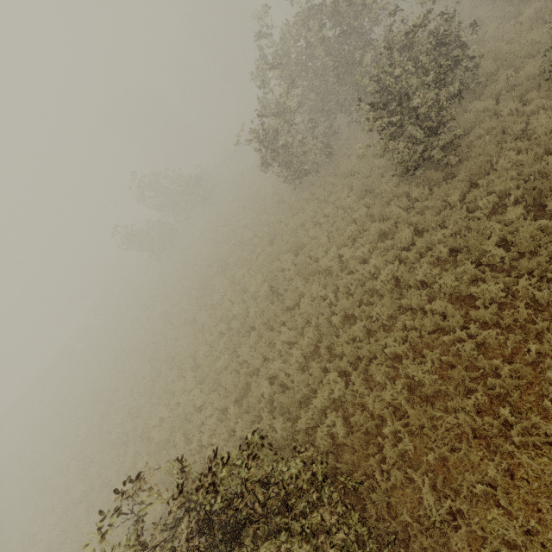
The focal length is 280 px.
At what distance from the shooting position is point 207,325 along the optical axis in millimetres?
14664

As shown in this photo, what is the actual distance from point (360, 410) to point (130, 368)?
645 inches

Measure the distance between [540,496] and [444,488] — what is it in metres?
1.45

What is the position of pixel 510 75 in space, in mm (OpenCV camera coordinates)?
(9207, -7884, 10852)

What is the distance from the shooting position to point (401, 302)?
26.7ft

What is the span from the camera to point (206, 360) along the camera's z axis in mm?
12461

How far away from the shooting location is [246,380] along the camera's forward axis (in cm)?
1071

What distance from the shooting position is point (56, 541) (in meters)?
12.6

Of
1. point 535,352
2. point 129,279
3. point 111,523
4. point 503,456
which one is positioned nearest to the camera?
point 111,523

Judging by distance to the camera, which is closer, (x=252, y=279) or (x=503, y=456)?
(x=503, y=456)

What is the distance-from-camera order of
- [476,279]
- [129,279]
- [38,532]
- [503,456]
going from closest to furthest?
[503,456] → [476,279] → [38,532] → [129,279]

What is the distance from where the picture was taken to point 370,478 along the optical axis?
5879 millimetres

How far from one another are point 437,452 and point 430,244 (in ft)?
18.9

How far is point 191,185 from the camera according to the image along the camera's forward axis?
28.4m

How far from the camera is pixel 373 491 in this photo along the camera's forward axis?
6066mm

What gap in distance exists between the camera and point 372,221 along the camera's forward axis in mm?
11320

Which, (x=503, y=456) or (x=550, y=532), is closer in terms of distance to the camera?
(x=550, y=532)

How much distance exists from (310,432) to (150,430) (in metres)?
8.78

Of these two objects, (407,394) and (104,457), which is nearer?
(407,394)

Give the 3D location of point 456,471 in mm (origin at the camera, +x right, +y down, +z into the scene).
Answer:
(3547, 3835, 5418)

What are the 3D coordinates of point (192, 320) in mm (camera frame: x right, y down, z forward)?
(-4933, 2633, 16359)
